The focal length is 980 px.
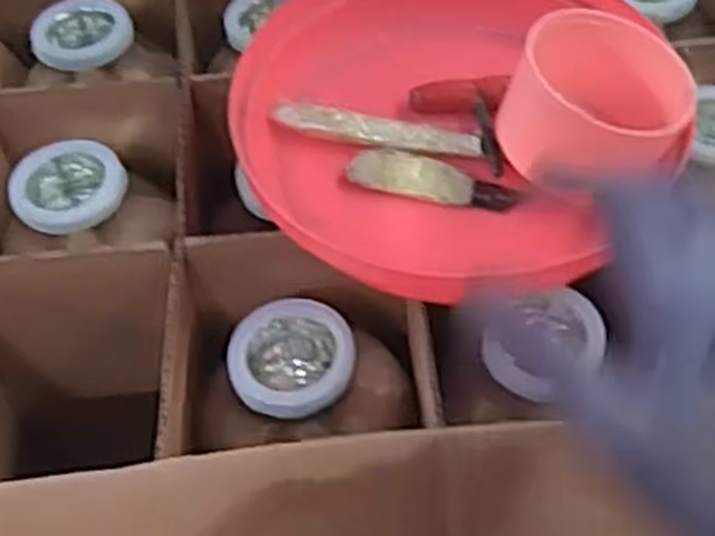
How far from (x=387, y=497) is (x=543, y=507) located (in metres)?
0.069

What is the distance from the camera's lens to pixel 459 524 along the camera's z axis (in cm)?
43.3

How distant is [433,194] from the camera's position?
0.499 meters

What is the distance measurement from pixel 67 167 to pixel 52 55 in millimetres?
99

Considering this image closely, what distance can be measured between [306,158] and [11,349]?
18.7cm

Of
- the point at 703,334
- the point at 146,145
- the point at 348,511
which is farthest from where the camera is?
the point at 146,145

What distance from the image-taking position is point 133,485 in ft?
1.405

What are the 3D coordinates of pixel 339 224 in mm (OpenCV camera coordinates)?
(-9, -23, 497)

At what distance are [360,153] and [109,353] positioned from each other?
0.578ft

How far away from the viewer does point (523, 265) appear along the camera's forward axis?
47.0 cm

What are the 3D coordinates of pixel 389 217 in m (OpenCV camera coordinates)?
(0.017, -0.026, 0.499)

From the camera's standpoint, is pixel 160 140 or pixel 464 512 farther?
pixel 160 140

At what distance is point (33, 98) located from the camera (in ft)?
1.873

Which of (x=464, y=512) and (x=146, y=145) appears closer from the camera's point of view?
(x=464, y=512)

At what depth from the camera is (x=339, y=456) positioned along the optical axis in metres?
0.423

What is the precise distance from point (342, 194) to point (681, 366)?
26.1 cm

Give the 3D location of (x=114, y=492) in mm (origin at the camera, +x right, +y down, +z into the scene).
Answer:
(-101, 93, 429)

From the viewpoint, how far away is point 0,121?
0.574 meters

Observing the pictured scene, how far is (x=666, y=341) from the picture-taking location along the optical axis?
277 mm

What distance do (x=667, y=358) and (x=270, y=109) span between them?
0.301 m

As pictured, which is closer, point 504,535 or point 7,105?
point 504,535

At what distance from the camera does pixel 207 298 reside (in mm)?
520

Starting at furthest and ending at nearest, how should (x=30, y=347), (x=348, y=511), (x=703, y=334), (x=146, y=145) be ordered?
(x=146, y=145), (x=30, y=347), (x=348, y=511), (x=703, y=334)
